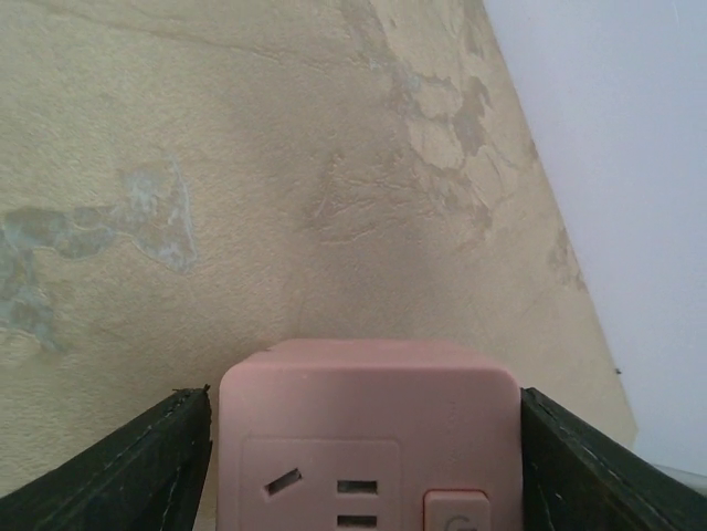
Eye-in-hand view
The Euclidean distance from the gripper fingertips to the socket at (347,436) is 19mm.
